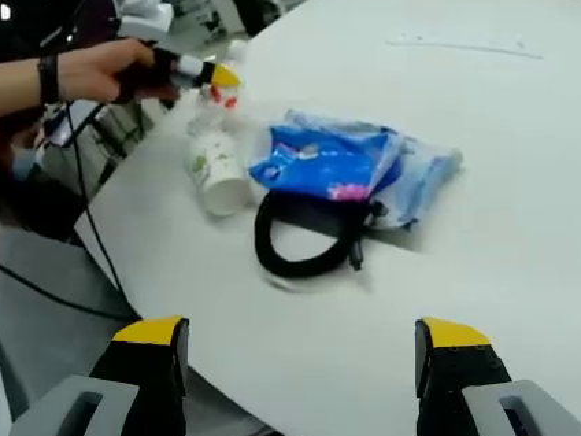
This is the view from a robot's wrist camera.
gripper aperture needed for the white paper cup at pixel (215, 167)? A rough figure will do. 5 cm.
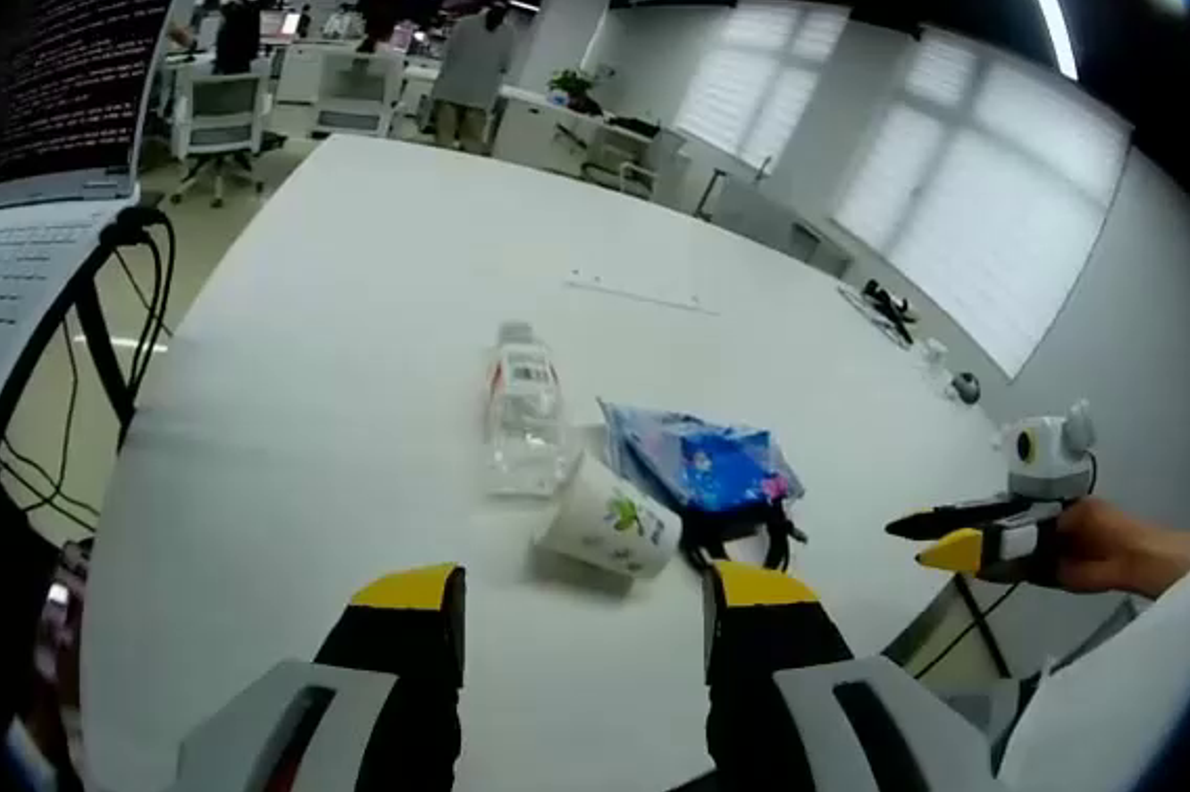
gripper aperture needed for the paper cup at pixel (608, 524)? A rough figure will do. 5 cm.
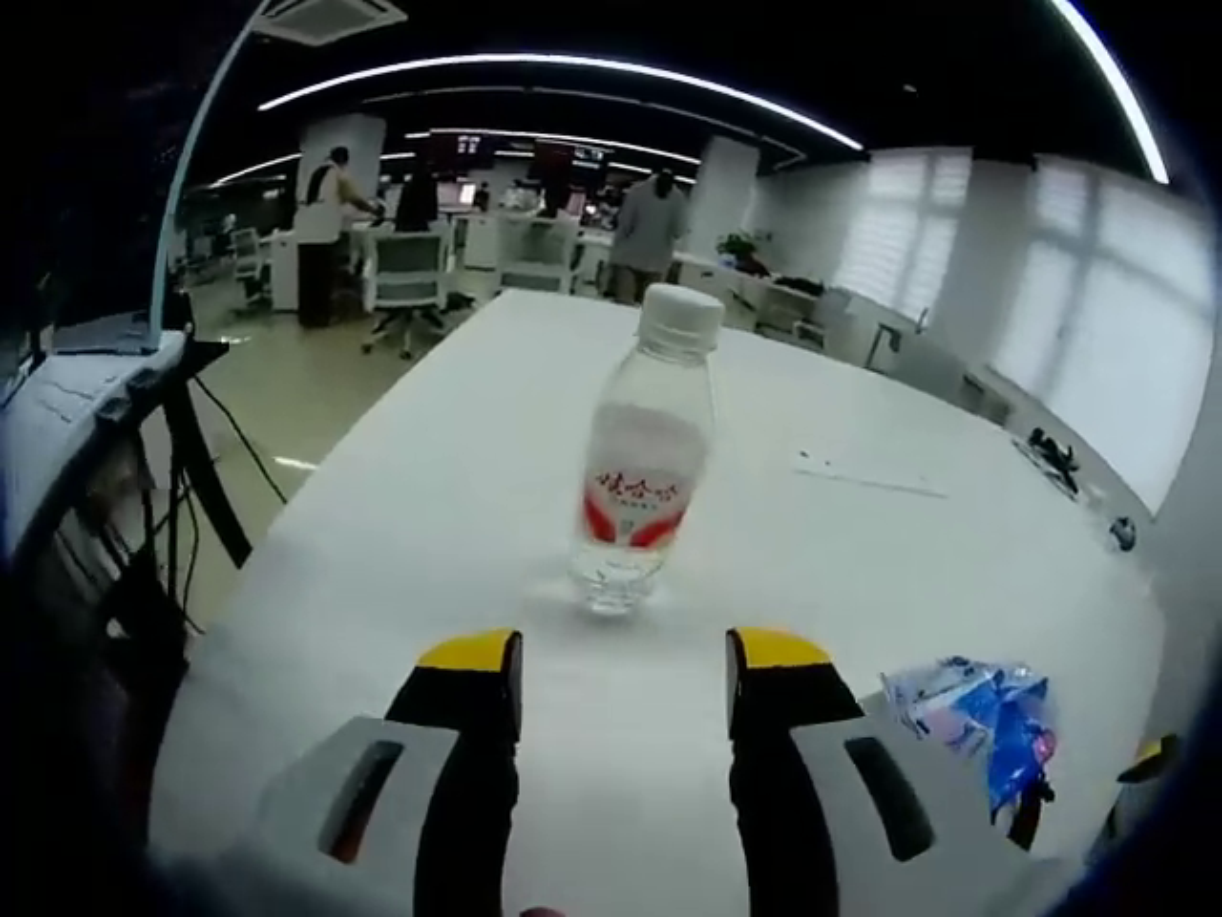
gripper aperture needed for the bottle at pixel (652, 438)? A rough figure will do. 5 cm.
